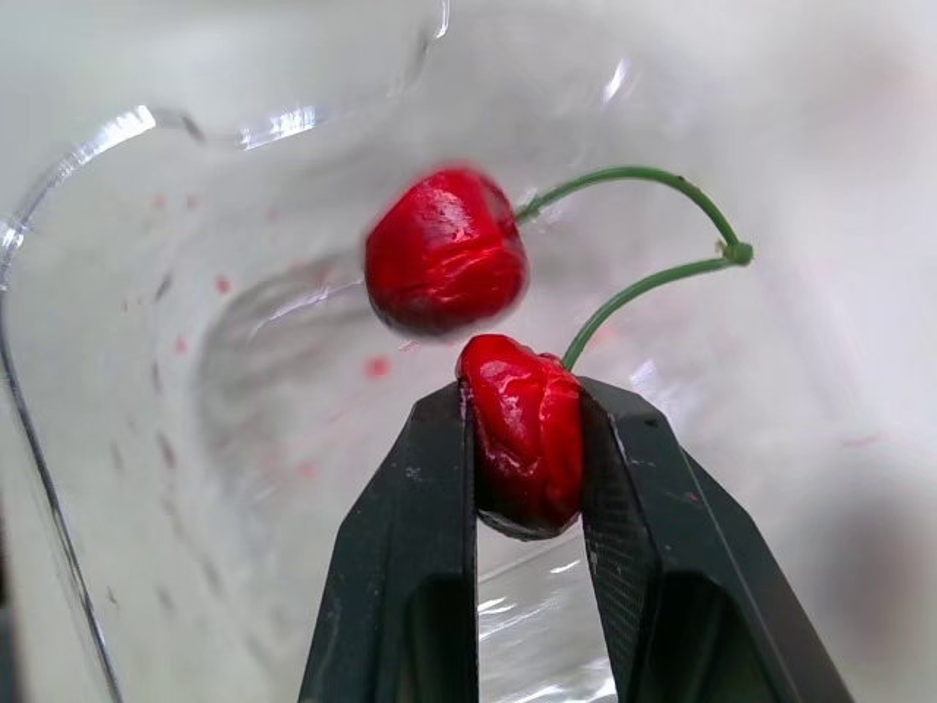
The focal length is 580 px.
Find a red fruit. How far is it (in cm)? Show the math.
Location: (444, 255)
Endpoints: (365, 274), (515, 229)
Apparent size = sqrt((515 - 365)^2 + (274 - 229)^2) = 157 px
Real size: about 2.8 cm
Depth = focal length * real size / apparent size = 580 * 2.8 / 157 = 10.3 cm
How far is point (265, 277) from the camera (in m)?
0.188
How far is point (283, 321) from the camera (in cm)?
18.6
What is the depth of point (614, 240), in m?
0.195
